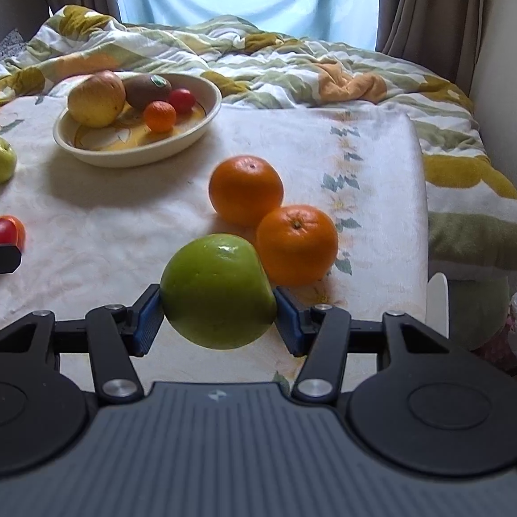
open gripper how much for the green apple near (215, 289) (cm)? Format: JSON -> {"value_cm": 4.1}
Quick one: depth of the green apple near (215, 289) (cm)? Format: JSON -> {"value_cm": 11.3}
How far is the red cherry tomato near (180, 98) from me, looking through this camera (cm)? Format: JSON -> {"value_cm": 37.5}
Roughly how far is the red cherry tomato near (180, 98) from the green apple near (215, 289) in the actual scene (cm)? Format: JSON -> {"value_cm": 31.0}
